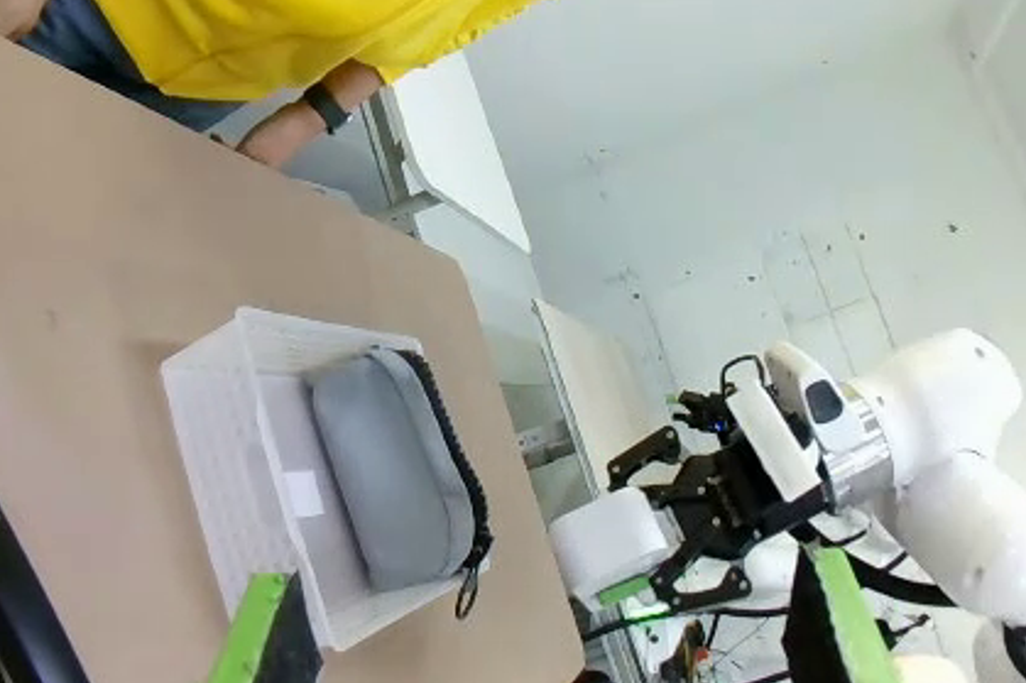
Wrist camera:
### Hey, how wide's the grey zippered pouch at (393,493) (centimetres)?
roughly 10.7 centimetres

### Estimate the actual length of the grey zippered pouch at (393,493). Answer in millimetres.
It comes to about 188 millimetres.

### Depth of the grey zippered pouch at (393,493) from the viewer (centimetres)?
The camera is 67.4 centimetres from the grey zippered pouch at (393,493).

